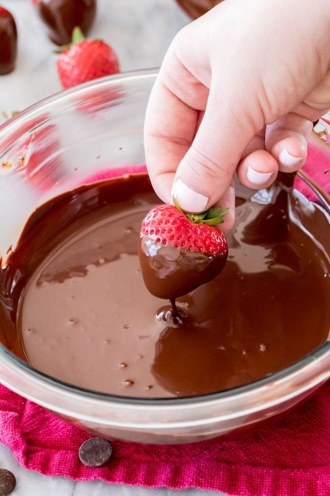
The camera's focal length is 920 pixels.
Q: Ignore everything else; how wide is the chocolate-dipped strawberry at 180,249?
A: 37 millimeters.
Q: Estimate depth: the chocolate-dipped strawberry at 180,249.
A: 367 millimeters.
